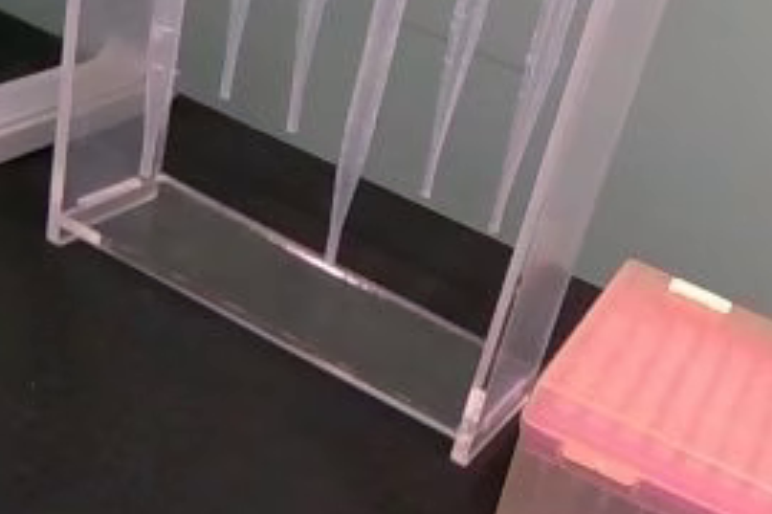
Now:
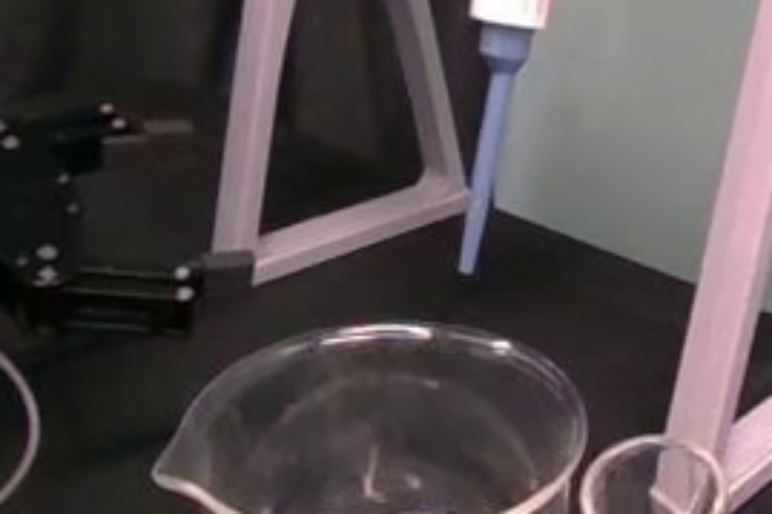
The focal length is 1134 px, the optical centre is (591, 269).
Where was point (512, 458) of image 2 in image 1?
out of view
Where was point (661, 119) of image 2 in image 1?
out of view
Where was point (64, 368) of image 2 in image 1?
out of view
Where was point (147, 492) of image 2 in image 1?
out of view
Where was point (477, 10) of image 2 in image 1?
out of view
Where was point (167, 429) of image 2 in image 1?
out of view
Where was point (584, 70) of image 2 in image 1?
out of view
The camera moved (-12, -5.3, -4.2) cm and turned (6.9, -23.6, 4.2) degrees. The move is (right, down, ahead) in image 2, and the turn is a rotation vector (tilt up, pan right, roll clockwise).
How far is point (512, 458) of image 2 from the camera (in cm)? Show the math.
In image 1: out of view, so can't triangulate
Depth by eye ~ 30.9 cm
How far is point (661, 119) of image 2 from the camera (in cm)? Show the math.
In image 1: out of view, so can't triangulate
Depth by eye ~ 95.2 cm
